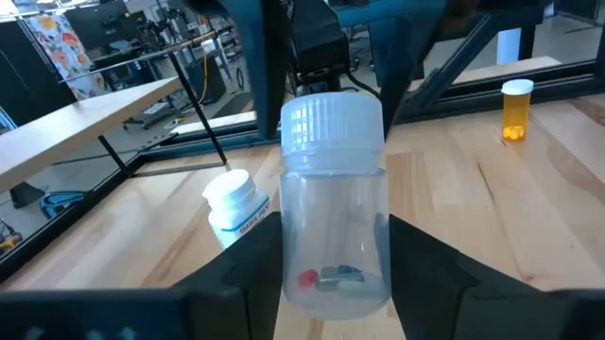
1. A curtain is raised over the photo from its bottom edge. Which of the small white bottle at (238, 201) or the white cap at (520, 86) gets covered first?
the small white bottle
2. Scanning the image from left to right, is the small white bottle at (238, 201) passed before the white cap at (520, 86)?
yes
3. In an image editor, if I drag the white cap at (520, 86) horizontally until it overlaps the gripper, which direction, right or left, do I drag?
left
4. Does a band rising from the image's bottom edge touch the white cap at (520, 86) before it touches the small white bottle at (238, 201)?
no
